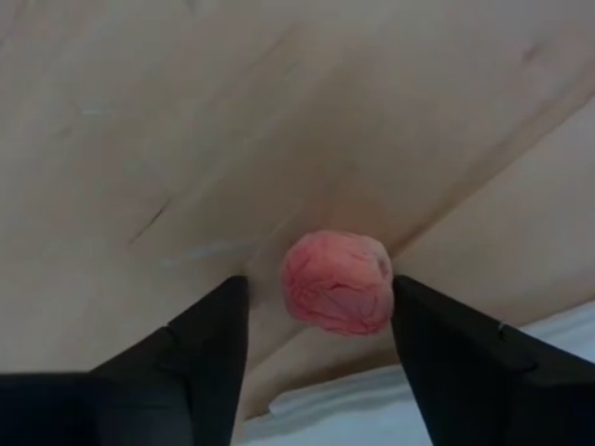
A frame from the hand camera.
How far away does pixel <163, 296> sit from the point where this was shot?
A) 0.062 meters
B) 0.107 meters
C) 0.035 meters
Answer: B
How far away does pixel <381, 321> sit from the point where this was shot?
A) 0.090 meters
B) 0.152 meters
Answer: A
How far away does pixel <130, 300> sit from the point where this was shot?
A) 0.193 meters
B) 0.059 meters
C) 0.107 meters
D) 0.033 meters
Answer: C
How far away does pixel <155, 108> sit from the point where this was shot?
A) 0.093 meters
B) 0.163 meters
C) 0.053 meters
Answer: A
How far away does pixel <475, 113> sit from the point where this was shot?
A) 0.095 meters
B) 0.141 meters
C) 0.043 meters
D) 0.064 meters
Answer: A
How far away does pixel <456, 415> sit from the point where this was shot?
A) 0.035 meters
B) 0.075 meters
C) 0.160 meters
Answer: B
